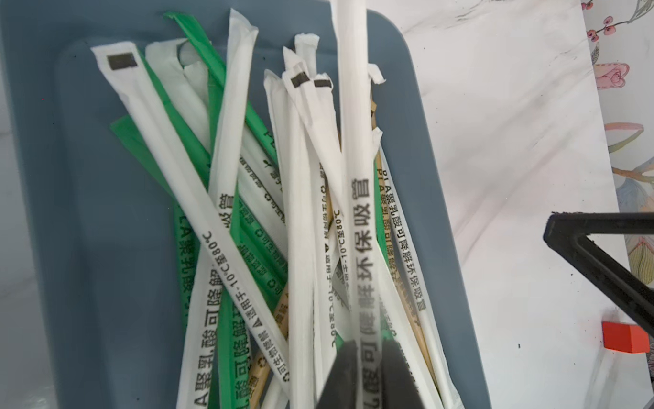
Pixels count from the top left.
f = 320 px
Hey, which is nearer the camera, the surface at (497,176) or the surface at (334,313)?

The surface at (334,313)

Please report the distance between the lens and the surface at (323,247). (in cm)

16 cm

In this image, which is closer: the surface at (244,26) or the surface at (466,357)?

The surface at (244,26)

